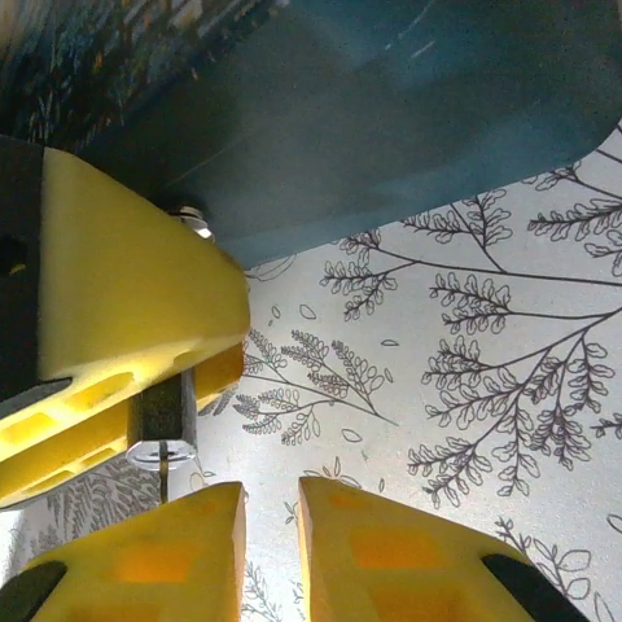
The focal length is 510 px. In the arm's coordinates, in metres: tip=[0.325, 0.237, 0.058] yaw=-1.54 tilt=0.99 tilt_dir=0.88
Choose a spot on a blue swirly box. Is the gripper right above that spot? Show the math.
Blue swirly box: at (403, 117)
Spot straight below the gripper: (406, 473)
Offset right in the image ≈ 0.034 m
Offset up in the image ≈ 0.061 m
Image right, in the arm's axes = (cos(yaw), sin(yaw)) = (cos(-1.54), sin(-1.54)) = (0.031, -1.000)
Image up, in the arm's axes = (-sin(yaw), cos(yaw)) = (1.000, 0.031)
Move = offset right × image right + offset up × image up = 0.034 × (0.031, -1.000) + 0.061 × (1.000, 0.031) = (0.062, -0.032) m
New position = tip + move = (0.325, 0.237) + (0.062, -0.032) = (0.387, 0.205) m
Distance to move = √(0.062² + (-0.032)²) = 0.070 m
Lined up (within 0.02 m)? 0.070 ≥ 0.02, so no
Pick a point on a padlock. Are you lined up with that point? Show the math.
Padlock: at (161, 412)
Spot straight below the gripper: (406, 473)
Offset right in the image ≈ -0.005 m
Offset up in the image ≈ 0.017 m
Image right, in the arm's axes = (cos(yaw), sin(yaw)) = (cos(-1.54), sin(-1.54)) = (0.031, -1.000)
Image up, in the arm's axes = (-sin(yaw), cos(yaw)) = (1.000, 0.031)
Move = offset right × image right + offset up × image up = -0.005 × (0.031, -1.000) + 0.017 × (1.000, 0.031) = (0.017, 0.006) m
New position = tip + move = (0.325, 0.237) + (0.017, 0.006) = (0.342, 0.243) m
Distance to move = √(0.017² + 0.006²) = 0.018 m
Lined up (within 0.02 m)? 0.018 < 0.02, so yes
